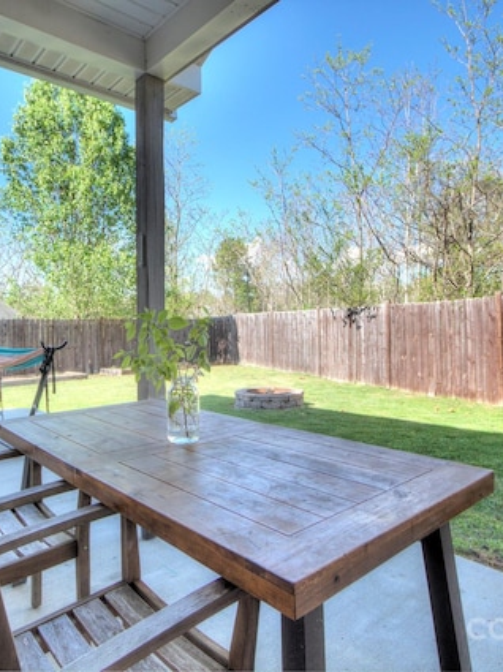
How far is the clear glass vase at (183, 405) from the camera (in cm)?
136.6
